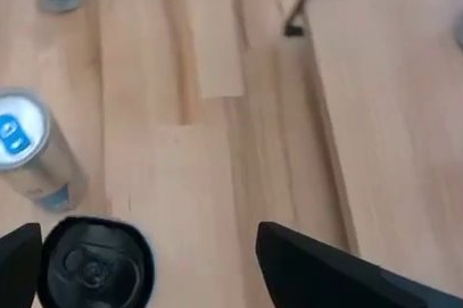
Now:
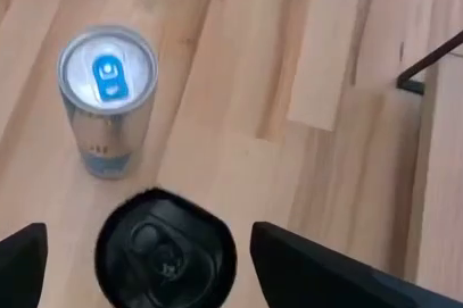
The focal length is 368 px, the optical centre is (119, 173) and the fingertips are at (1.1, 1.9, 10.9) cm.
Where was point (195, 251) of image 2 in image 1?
[119, 258]
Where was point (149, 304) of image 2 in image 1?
out of view
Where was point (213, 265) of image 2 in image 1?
[136, 266]
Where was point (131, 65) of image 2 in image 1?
[24, 115]
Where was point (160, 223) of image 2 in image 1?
[83, 244]
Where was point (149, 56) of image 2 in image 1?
[38, 101]
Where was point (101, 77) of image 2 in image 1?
[4, 136]
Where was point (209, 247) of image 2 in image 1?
[130, 251]
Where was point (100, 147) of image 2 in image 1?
[35, 190]
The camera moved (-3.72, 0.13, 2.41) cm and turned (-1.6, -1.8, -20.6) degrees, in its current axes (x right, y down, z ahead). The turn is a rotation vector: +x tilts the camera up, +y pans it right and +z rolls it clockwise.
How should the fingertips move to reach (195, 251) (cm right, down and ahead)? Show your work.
Match in image 1: (119, 258)
Lens distortion: small
Without the rotation = (119, 258) rotated by (1.6, 1.8, 20.6) degrees = (102, 244)
Shift in x = 102 - 195 = -93 px
Pixels from centre = 102 - 119 = -17 px
Depth = (focal length * move right - pixels from centre * move ahead) / shift = (368 * (-3.72) - (-17) * 2.41) / (-93) = (-1368.96 - (-40.97)) / (-93) = -1327.99 / (-93) = 14.3 cm
Right of the camera = (x - centre x) * depth / focal length = (195 - 119) * 14.3 / 368 = 3.0 cm
Down from the camera = (y - centre y) * depth / focal length = (251 - 173) * 14.3 / 368 = 3.0 cm
Offset = (right, down, depth) - fingertips = (3.0, 3.0, 14.3) - (1.1, 1.9, 10.9) = (1.9, 1.1, 3.4) cm
If I closed now, would that point be between the fingertips? no
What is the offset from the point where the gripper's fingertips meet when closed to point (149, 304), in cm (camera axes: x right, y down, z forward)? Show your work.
Match in image 1: out of view, so can't triangulate
Estimated depth: about 13.7 cm
Right of the camera = (x - centre x) * depth / focal length = (149 - 119) * 13.7 / 368 = 1.1 cm
Down from the camera = (y - centre y) * depth / focal length = (304 - 173) * 13.7 / 368 = 4.9 cm
Offset = (right, down, depth) - fingertips = (1.1, 4.9, 13.7) - (1.1, 1.9, 10.9) = (0.0, 3.0, 2.8) cm
If I closed now, would that point be between the fingertips? no
